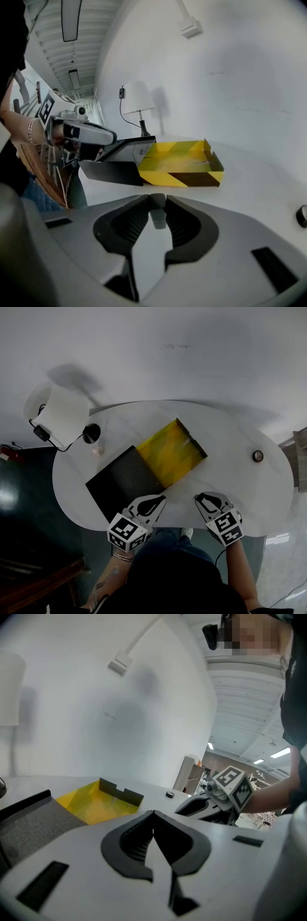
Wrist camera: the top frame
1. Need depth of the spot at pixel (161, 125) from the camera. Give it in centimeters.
66.3 cm
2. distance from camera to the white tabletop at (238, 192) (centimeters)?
14.7 cm
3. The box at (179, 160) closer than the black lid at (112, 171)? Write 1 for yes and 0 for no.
0
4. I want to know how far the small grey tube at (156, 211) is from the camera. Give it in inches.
4.1 in
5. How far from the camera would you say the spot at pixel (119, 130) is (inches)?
65.7 in
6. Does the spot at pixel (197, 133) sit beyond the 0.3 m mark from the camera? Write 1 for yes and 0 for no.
1
